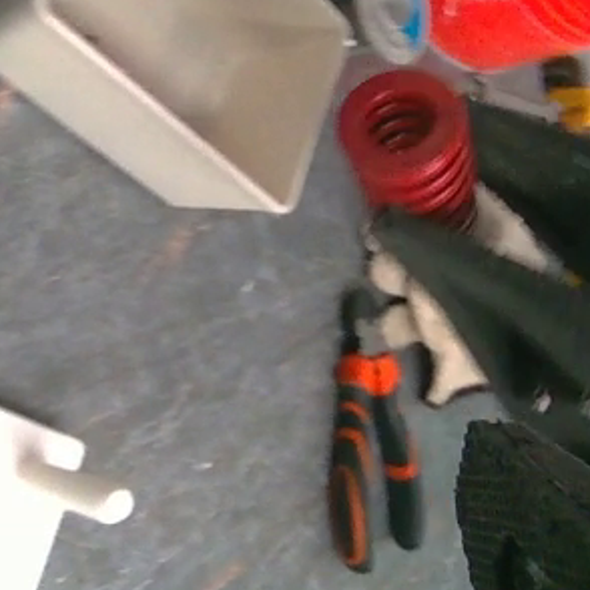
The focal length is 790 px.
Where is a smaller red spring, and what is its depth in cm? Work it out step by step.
Position in the image: (402, 123)
Opposite edges: (407, 71), (407, 209)
Span in the image = 209 − 71 = 138 px
True span ≈ 3.4 cm
Distance from the camera = focal length × true span ÷ span in the image = 790 × 3.4 ÷ 138 = 19.5 cm
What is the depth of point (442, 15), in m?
0.53
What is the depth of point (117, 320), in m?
0.37
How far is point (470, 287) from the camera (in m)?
0.19
